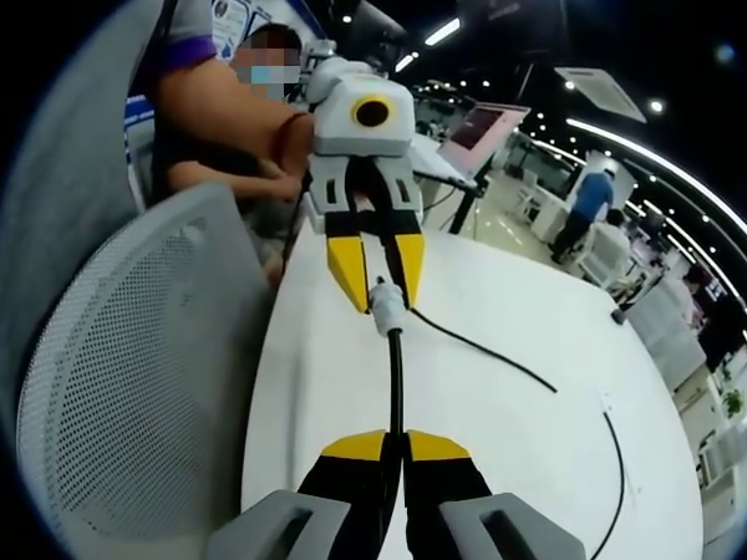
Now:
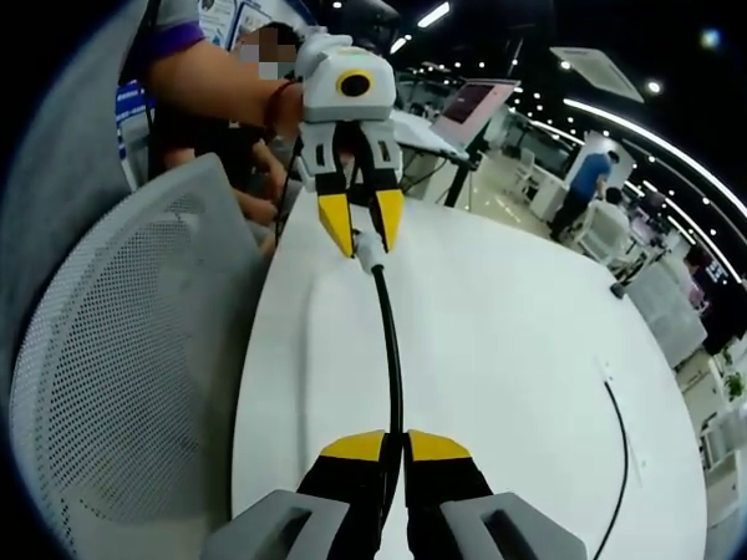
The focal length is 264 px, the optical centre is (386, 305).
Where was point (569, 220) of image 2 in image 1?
[570, 242]
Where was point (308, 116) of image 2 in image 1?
[318, 147]
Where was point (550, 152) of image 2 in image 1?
[552, 172]
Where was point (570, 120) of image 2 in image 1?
[573, 139]
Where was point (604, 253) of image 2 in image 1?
[604, 275]
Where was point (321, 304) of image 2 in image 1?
[329, 335]
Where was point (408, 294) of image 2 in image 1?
[415, 326]
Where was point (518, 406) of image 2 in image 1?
[519, 438]
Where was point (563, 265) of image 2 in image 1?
[565, 292]
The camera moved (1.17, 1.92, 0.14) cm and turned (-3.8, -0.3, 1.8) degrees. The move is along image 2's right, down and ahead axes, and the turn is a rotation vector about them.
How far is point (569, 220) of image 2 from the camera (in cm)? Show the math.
Same point in image 1: (570, 242)
Lens distortion: too large to triangulate
Estimated depth ≈ 281.0 cm
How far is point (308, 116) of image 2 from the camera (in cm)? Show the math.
Same point in image 1: (318, 147)
Lens distortion: too large to triangulate
Estimated depth ≈ 16.7 cm
